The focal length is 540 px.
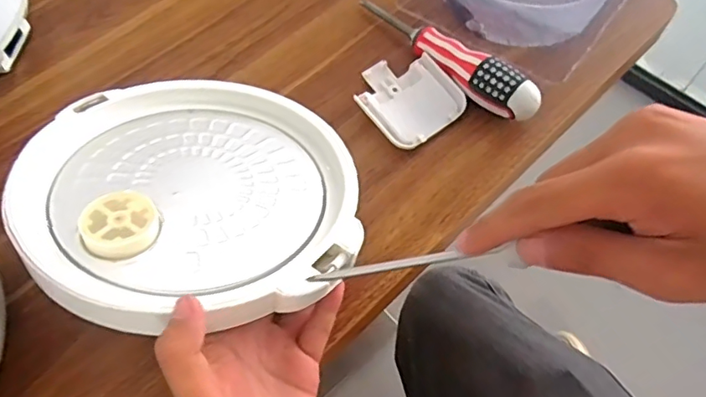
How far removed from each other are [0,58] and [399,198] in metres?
0.343

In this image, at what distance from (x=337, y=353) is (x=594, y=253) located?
938mm

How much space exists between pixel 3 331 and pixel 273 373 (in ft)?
0.555

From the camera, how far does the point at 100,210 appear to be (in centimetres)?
30.4

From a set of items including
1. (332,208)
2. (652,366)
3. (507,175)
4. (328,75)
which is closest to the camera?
(332,208)

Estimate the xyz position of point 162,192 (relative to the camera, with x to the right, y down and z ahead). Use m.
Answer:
(-0.118, -0.004, 0.333)

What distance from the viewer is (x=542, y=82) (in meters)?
0.431

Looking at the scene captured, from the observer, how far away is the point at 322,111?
1.396 ft

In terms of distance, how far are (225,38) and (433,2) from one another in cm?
18.7

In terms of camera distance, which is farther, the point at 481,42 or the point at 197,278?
the point at 481,42

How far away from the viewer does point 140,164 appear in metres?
0.350

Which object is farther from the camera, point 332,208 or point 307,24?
point 307,24

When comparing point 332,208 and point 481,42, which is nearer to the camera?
point 332,208

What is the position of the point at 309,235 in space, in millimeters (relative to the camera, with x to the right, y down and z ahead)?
(-26, 22, 322)

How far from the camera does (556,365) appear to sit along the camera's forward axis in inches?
19.73

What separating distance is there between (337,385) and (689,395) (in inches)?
26.72

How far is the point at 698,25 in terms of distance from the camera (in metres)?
1.201

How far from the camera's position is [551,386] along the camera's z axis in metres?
0.486

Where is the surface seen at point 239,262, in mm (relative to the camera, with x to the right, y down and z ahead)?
(-64, 36, 303)

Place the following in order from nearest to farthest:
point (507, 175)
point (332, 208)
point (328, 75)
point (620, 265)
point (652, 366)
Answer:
point (620, 265)
point (332, 208)
point (507, 175)
point (328, 75)
point (652, 366)

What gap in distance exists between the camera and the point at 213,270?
0.296 m

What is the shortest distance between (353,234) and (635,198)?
160mm

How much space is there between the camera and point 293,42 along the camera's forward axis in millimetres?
470
